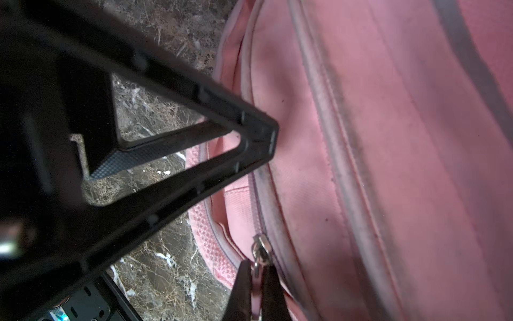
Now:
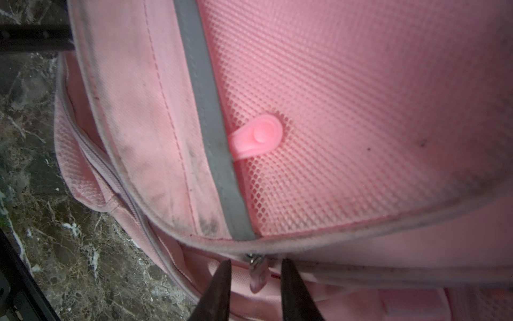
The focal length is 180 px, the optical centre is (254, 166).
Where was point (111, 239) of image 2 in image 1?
[208, 273]
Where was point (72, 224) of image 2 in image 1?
[166, 254]
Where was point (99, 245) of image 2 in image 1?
[196, 277]
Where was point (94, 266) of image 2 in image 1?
[191, 297]
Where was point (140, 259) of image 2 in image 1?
hidden
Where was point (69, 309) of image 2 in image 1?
out of view
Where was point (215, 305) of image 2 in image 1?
on the gripper
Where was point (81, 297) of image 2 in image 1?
out of view
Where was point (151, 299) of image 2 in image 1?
out of view
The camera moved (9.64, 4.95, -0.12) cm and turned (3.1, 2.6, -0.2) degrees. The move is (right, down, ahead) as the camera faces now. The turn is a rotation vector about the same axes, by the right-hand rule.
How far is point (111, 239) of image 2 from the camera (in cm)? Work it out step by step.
Match in image 1: (208, 273)
Lens distortion: small, but non-square pixels can throw off triangulation
Depth by eye ~ 19.8 cm
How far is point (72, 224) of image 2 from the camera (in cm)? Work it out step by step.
Match in image 1: (166, 254)
Lens distortion: small, but non-square pixels can throw off triangulation
Depth by eye ~ 21.2 cm
